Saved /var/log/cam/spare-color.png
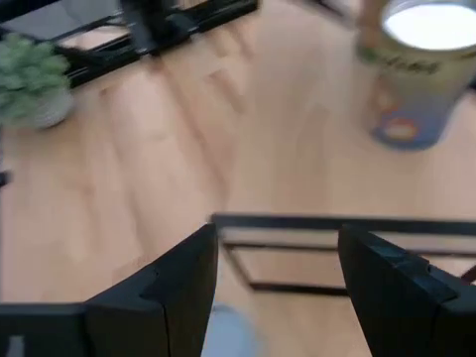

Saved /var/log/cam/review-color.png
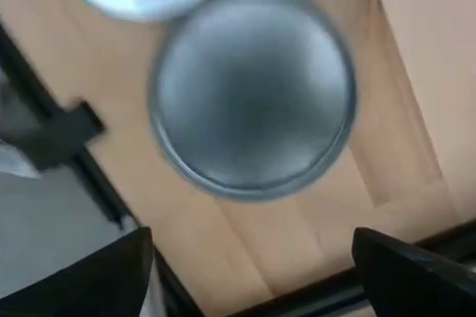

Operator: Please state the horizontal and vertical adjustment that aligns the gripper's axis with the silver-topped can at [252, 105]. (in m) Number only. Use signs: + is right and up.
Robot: (+0.00, +0.04)
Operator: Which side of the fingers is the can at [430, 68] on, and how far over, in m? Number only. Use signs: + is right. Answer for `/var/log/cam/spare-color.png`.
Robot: +0.10
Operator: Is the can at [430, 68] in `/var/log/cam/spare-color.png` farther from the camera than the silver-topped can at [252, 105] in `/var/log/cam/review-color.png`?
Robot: yes
